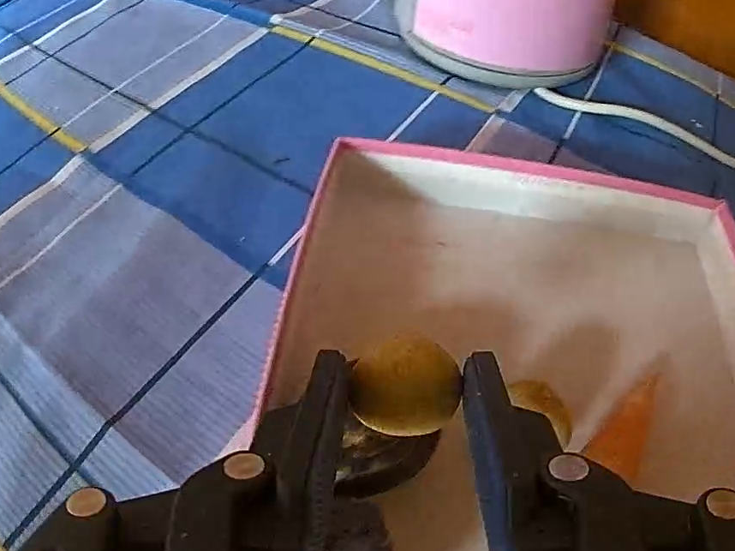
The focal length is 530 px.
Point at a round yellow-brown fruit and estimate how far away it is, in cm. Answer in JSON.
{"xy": [408, 381], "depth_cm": 11.2}
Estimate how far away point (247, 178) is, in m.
0.239
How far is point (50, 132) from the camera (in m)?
0.251
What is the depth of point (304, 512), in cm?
6.7
